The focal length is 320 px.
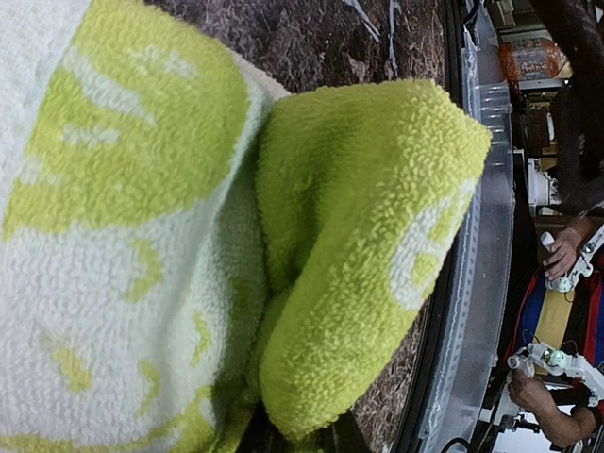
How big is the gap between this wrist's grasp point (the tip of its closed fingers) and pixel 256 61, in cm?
10.9

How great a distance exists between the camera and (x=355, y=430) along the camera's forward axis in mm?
64

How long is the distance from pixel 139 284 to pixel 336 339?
4.0 cm

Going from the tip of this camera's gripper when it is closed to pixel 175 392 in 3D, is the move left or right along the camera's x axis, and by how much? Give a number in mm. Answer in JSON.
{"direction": "left", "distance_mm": 29}

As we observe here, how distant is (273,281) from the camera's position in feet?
0.271

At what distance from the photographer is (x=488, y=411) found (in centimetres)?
56.2

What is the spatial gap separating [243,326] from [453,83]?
290mm

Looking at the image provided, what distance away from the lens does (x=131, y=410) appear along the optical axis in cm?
5.2

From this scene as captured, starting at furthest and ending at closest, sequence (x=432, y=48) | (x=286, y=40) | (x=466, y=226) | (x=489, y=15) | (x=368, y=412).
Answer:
(x=489, y=15) > (x=466, y=226) > (x=432, y=48) > (x=368, y=412) > (x=286, y=40)

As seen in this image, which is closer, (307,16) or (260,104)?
(260,104)

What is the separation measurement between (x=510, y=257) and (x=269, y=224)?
2.302 feet

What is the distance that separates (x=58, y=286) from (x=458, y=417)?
0.471 metres

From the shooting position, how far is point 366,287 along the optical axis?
0.200 feet

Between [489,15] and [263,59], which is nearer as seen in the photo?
[263,59]

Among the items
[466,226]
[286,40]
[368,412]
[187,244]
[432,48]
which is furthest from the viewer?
[466,226]

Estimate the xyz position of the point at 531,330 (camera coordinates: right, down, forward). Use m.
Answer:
(0.680, 0.295, 0.722)

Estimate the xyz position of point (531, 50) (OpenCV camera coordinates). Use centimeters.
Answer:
(56.2, -41.9, 54.1)

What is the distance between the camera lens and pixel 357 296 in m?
0.061

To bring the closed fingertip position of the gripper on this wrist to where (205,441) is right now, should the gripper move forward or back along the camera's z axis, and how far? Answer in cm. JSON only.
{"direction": "back", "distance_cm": 2.2}

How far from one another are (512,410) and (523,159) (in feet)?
2.328

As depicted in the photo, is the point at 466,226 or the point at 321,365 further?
the point at 466,226

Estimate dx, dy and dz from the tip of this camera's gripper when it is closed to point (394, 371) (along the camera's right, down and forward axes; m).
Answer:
(0.058, 0.033, 0.086)

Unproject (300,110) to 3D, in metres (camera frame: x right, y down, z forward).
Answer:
(0.001, -0.026, 0.070)

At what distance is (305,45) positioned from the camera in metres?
0.112

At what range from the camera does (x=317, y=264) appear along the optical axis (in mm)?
63

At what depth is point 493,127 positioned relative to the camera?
41.0 centimetres

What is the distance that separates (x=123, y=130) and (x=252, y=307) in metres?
0.053
